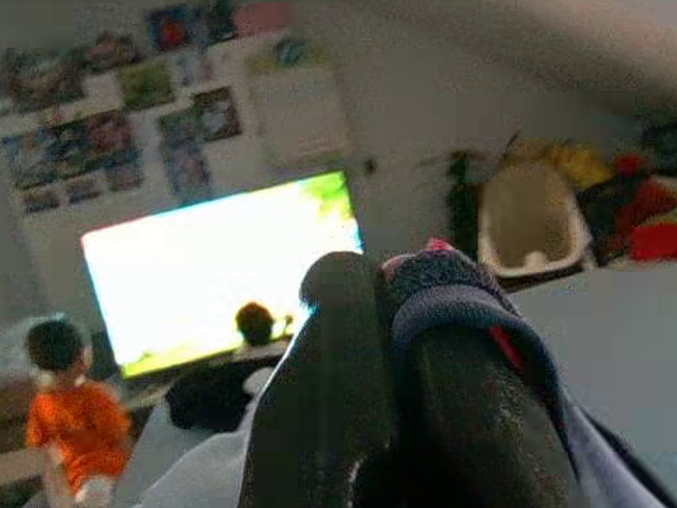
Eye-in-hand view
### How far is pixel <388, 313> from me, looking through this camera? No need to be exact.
I'd estimate 8 cm.

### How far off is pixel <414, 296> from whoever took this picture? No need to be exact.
Somewhere near 8 cm.

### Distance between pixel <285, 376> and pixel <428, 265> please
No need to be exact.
It comes to 3 cm.

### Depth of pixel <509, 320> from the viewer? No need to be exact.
7 cm.

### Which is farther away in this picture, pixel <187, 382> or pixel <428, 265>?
Pixel <187, 382> is the more distant one.

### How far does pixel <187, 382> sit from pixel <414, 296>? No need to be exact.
Roughly 73 cm.

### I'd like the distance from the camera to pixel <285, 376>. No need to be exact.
I'd say 7 cm.

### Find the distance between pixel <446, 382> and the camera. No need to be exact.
I'd say 6 cm.

